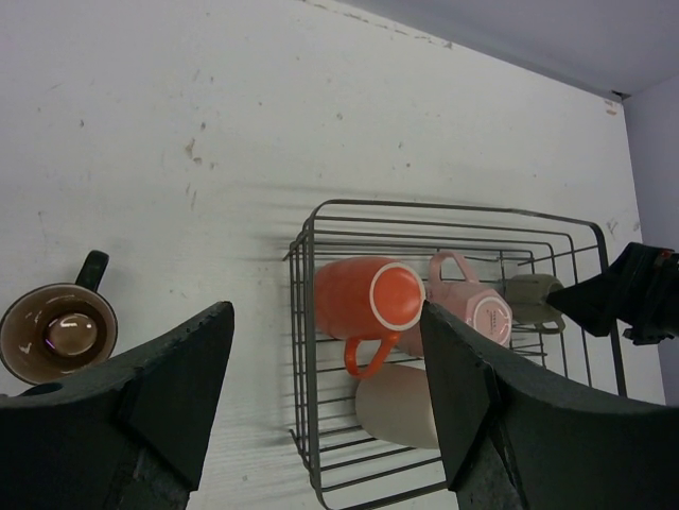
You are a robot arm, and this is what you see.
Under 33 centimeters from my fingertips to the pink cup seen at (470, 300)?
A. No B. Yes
B. Yes
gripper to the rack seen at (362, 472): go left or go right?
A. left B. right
B. right
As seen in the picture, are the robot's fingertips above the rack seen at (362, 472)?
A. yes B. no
A. yes
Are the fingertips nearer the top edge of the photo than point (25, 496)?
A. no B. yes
B. yes
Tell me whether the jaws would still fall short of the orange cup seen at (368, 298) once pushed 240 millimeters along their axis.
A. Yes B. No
B. No
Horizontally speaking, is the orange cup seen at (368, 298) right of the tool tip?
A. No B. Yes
B. Yes
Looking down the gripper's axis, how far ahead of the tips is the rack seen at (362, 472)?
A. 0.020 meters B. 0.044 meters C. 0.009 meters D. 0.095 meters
B. 0.044 meters
